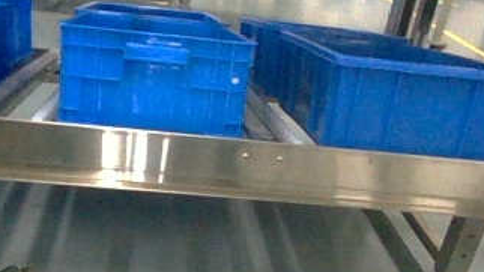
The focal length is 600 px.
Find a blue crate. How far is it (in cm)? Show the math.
Position in the image: (154, 68)
Edge pixels: (61, 60), (247, 77)
Size in the image = √((247 - 61)² + (77 - 60)²) = 187 px
True size ≈ 29.6 cm
Depth = focal length × true size / size in the image = 600 × 29.6 / 187 = 95.0 cm
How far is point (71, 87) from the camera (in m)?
0.96
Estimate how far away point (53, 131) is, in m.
0.90
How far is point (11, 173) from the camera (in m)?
0.92
